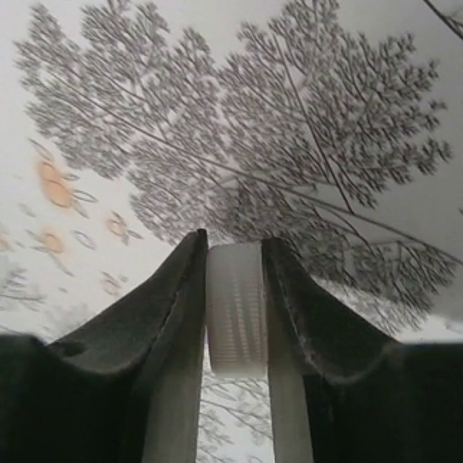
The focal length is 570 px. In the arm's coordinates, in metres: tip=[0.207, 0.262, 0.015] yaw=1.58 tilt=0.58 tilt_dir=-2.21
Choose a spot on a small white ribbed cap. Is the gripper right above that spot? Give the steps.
Small white ribbed cap: pixel (236, 314)
Where the gripper would land: (234, 247)
Error right in the image ≈ 0.010 m
Error up in the image ≈ -0.004 m
Image right, in the arm's axes = (cos(yaw), sin(yaw)) = (cos(1.58), sin(1.58)) = (-0.009, 1.000)
Image up, in the arm's axes = (-sin(yaw), cos(yaw)) = (-1.000, -0.009)
Move = error right * image right + error up * image up = 0.010 * (-0.009, 1.000) + (-0.004) * (-1.000, -0.009) = (0.004, 0.010) m
New position = tip + move = (0.207, 0.262) + (0.004, 0.010) = (0.211, 0.272) m
Length of the move = sqrt(0.004^2 + 0.010^2) = 0.011 m
Lined up (within 0.02 m)? 0.011 < 0.02, so yes
